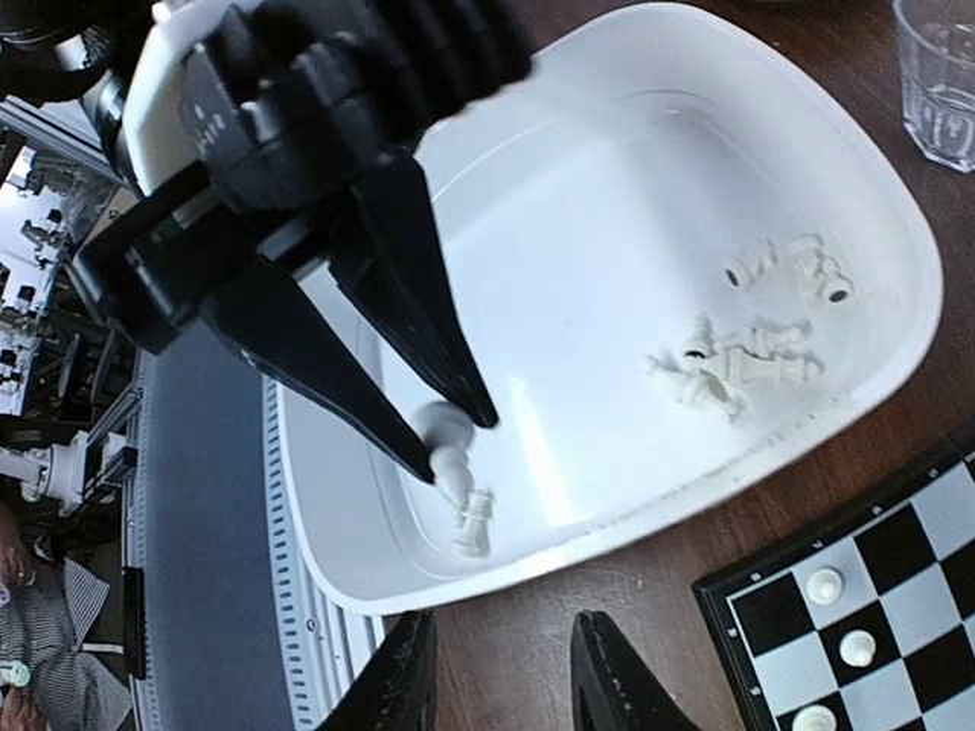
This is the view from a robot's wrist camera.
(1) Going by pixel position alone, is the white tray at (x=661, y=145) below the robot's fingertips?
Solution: No.
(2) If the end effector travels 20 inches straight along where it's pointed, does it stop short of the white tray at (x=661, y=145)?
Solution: No
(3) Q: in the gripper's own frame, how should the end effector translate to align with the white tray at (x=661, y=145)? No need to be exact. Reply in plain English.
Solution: Go 4 inches right and 4 inches up.
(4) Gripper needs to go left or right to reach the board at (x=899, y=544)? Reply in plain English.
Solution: My answer: right.
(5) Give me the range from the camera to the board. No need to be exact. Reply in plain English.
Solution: Somewhere near 7 inches.
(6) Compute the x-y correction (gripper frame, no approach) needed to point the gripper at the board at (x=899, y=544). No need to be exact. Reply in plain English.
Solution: Move 7 inches right and 2 inches down.
